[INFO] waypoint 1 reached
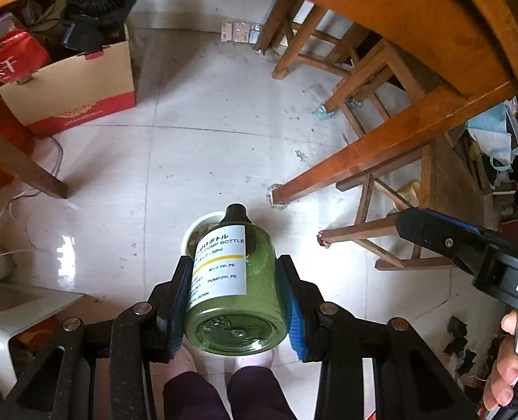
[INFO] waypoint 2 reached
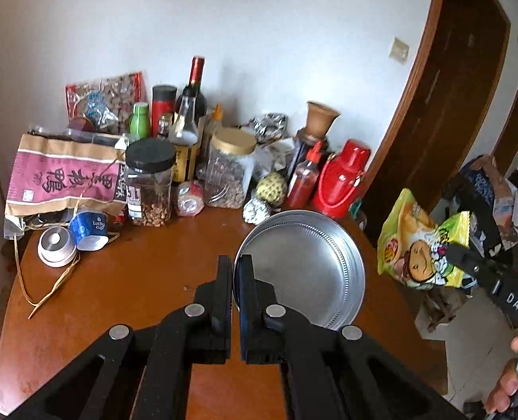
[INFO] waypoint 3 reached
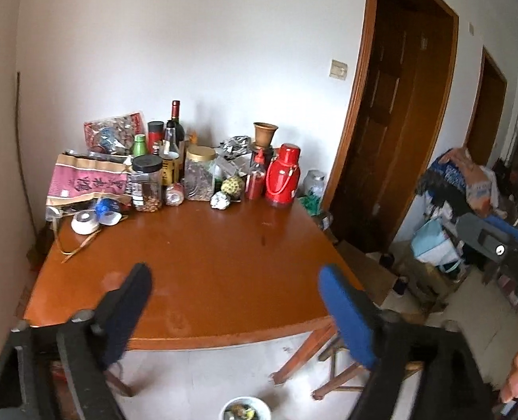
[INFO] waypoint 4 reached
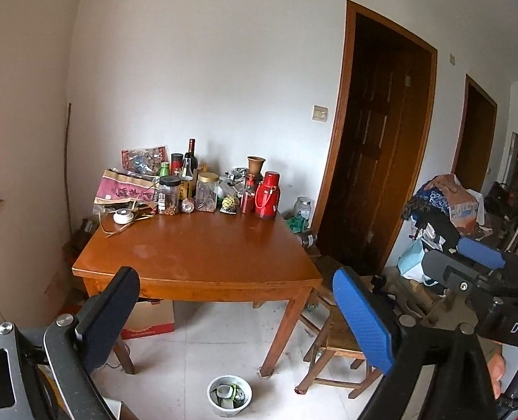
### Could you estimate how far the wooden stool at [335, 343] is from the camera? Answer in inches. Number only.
32

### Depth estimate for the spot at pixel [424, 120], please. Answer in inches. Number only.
56

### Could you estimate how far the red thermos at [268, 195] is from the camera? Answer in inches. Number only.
41

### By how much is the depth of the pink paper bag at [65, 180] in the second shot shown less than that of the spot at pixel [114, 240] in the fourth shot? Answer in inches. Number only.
14

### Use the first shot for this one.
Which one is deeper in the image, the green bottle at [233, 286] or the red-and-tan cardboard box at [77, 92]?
red-and-tan cardboard box

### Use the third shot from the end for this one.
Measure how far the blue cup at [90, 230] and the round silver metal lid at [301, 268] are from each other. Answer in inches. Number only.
13

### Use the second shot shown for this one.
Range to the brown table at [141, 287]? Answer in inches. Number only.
14

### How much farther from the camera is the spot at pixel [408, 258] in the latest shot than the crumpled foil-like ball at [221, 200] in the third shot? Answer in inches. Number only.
29

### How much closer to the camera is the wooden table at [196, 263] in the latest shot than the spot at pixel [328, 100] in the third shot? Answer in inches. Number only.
12

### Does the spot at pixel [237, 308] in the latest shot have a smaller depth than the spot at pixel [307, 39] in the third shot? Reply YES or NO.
NO

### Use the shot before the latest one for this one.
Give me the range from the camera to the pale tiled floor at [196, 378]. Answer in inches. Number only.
34

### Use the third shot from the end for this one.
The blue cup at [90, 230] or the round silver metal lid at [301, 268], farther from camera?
blue cup

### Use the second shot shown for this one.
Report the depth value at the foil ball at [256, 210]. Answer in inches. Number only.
20

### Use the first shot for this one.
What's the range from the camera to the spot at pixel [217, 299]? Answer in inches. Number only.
3

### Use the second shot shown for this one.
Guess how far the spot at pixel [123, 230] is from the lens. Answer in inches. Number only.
16

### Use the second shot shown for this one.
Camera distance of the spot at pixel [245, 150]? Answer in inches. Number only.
18

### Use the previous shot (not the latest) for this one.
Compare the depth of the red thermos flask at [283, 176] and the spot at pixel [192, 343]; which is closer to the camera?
spot at pixel [192, 343]

